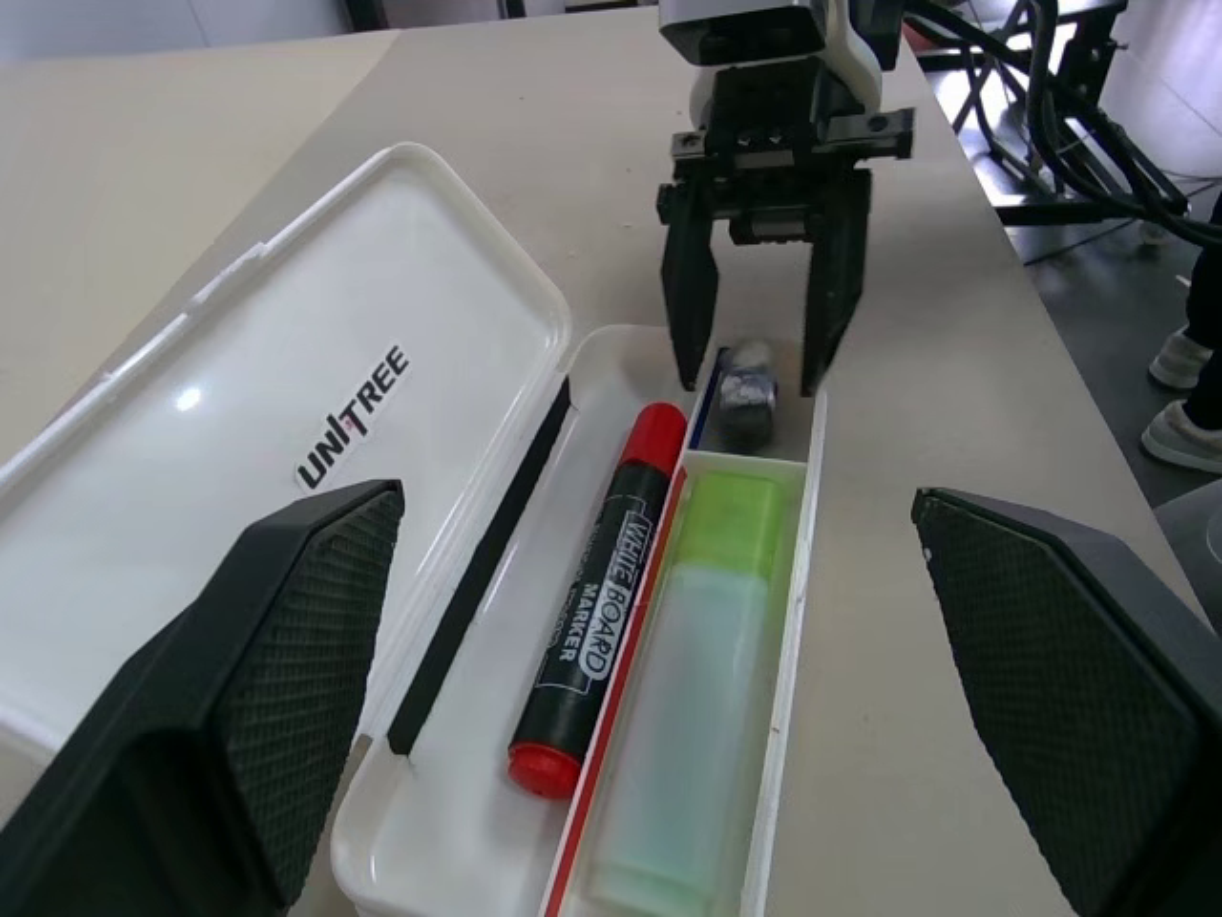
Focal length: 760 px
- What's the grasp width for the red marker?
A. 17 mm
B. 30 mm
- A
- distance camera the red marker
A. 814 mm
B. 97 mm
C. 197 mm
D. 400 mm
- C
